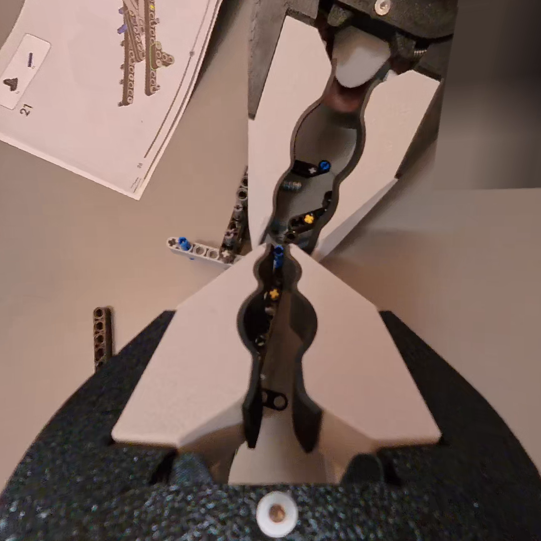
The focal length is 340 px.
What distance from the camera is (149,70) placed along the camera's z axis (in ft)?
0.775

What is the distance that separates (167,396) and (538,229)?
25.7 cm

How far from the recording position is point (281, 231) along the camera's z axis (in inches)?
8.10

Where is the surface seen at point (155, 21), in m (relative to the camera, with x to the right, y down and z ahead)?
(-0.076, -0.165, 0.233)

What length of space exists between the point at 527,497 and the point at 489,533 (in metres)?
0.010

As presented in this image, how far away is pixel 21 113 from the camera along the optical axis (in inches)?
9.30

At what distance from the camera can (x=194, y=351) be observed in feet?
0.272

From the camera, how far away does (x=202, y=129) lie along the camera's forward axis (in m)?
0.235

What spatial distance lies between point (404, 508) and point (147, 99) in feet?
0.859

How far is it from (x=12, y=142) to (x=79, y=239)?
0.082m

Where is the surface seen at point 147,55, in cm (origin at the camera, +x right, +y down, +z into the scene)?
(-8.3, -14.4, 23.6)

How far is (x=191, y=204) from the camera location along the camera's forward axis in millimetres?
227

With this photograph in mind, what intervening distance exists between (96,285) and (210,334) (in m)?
0.162

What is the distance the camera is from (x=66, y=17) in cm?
24.2

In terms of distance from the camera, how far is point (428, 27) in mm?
131

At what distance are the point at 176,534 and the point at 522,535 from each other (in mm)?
52

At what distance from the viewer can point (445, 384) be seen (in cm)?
7.3

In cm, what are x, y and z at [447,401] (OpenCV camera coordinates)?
(3.8, 2.8, 6.9)
